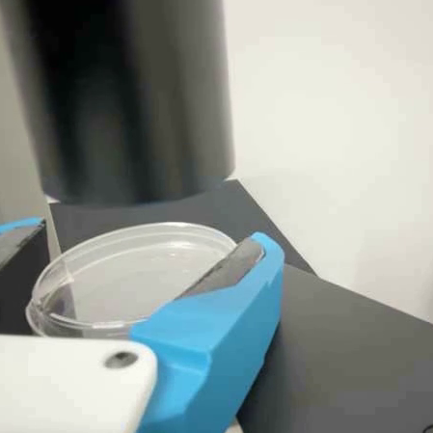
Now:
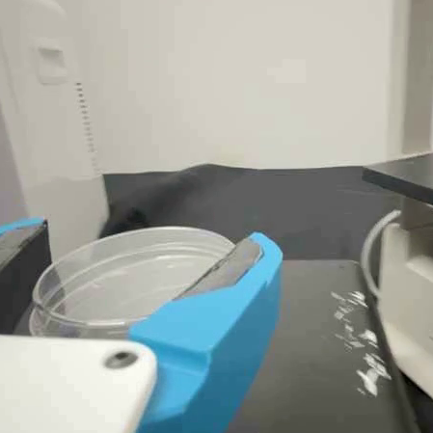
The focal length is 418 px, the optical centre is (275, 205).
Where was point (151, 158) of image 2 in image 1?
out of view
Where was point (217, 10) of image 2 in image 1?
out of view
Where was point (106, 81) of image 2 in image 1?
out of view
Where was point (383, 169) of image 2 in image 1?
out of view
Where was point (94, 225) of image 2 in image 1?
out of view
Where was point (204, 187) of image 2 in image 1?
out of view
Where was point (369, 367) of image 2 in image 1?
out of view
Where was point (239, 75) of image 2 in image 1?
out of view
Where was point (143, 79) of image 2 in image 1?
out of view
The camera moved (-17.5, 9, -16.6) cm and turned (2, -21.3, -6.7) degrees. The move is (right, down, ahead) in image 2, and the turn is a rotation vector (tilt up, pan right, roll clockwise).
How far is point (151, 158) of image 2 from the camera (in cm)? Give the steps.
Match in image 1: out of view, so can't triangulate
Depth ≈ 119.6 cm
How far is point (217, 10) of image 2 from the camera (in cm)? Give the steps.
Match in image 1: out of view, so can't triangulate
Depth ≈ 102.0 cm
